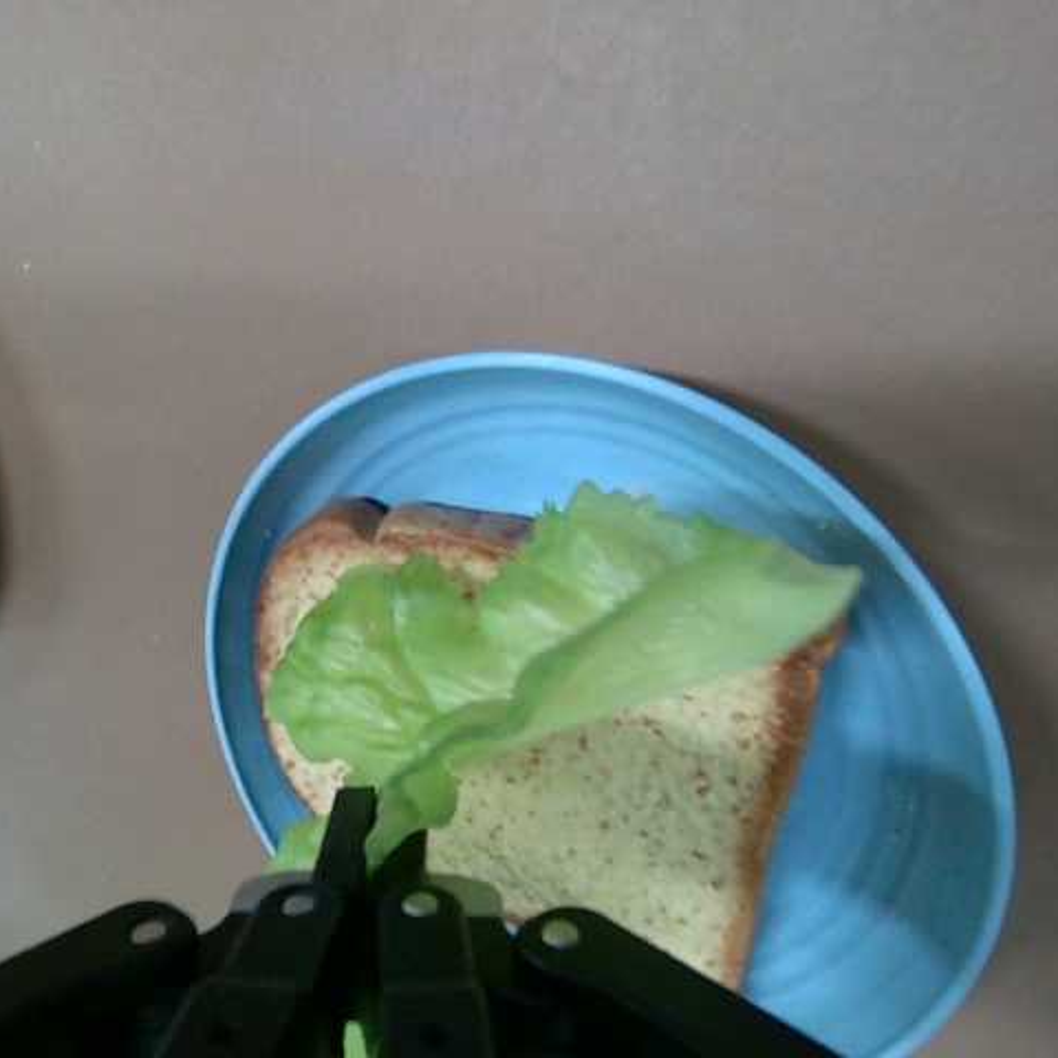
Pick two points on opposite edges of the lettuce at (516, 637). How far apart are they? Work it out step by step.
Real size: about 10.6 cm
Opposite edges: (301, 750), (729, 527)
Size in the image = sqrt((729 - 301)^2 + (750 - 527)^2) = 483 px
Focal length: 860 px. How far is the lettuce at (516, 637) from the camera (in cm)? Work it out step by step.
Depth = focal length * real size / size in the image = 860 * 10.6 / 483 = 18.9 cm
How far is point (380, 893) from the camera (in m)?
0.127
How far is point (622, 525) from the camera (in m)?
0.168
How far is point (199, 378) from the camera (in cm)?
24.8
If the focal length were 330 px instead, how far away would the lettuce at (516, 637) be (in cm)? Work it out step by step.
Depth = focal length * real size / size in the image = 330 * 10.6 / 483 = 7.2 cm
